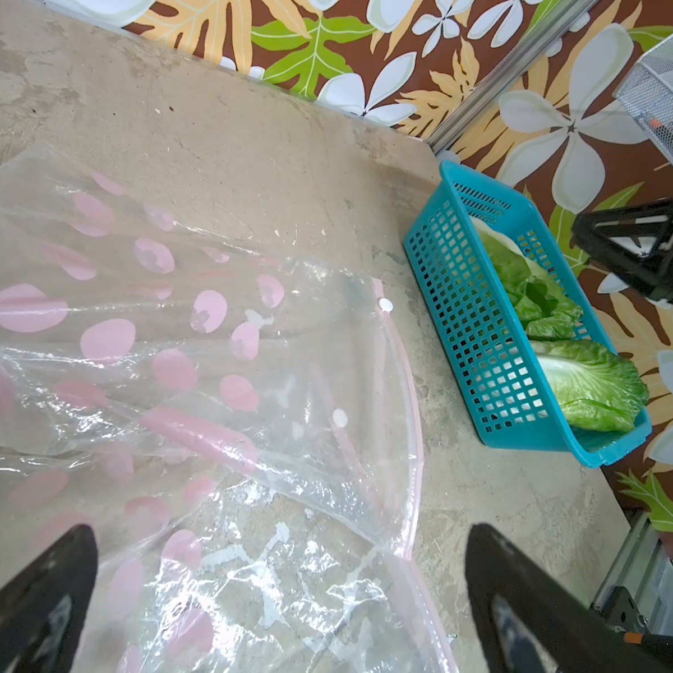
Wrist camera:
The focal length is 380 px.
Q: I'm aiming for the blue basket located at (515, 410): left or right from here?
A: Confirmed: right.
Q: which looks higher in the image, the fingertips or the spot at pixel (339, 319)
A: The spot at pixel (339, 319) is higher in the image.
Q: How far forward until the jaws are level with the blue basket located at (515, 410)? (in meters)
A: About 0.262 meters along the axis.
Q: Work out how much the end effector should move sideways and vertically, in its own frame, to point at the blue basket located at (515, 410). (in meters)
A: It's 0.244 meters right and 0.163 meters down.
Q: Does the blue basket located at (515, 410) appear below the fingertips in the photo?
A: No.
